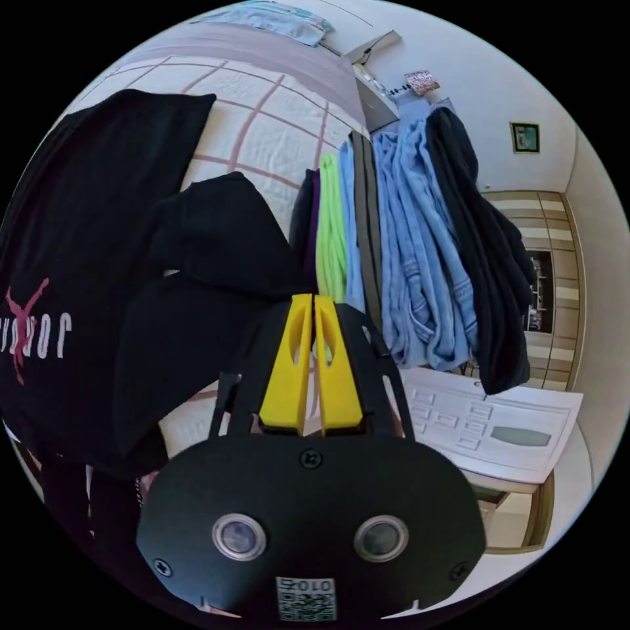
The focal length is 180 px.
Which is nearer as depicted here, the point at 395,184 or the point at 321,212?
the point at 395,184

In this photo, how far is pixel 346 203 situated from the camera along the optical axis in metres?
0.21

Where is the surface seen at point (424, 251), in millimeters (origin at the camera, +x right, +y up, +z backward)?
(109, 70, -156)

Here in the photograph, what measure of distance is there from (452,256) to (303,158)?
1.114 ft

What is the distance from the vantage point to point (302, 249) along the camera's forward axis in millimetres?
278

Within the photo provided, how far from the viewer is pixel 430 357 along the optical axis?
0.579ft

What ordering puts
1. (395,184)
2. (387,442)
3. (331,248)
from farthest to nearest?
(331,248) > (395,184) > (387,442)

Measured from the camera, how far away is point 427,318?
171 millimetres

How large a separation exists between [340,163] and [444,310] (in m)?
0.24

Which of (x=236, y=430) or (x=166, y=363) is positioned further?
(x=166, y=363)

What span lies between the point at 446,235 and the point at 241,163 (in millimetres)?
310

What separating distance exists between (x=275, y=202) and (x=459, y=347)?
33.1 centimetres

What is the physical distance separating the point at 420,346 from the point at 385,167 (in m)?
0.22

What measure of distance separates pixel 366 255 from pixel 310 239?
0.13 meters

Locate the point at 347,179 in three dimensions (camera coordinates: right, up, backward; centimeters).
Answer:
(4.1, 18.5, -19.5)

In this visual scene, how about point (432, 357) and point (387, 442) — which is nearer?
point (387, 442)

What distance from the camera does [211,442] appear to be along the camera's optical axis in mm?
46

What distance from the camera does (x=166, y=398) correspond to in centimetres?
17.7

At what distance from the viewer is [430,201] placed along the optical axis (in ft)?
0.46

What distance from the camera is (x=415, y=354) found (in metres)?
0.18

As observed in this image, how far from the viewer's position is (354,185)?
17.3 cm

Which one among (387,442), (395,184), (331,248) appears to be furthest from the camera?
(331,248)

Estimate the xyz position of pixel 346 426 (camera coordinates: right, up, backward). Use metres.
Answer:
(0.011, -0.038, -0.060)
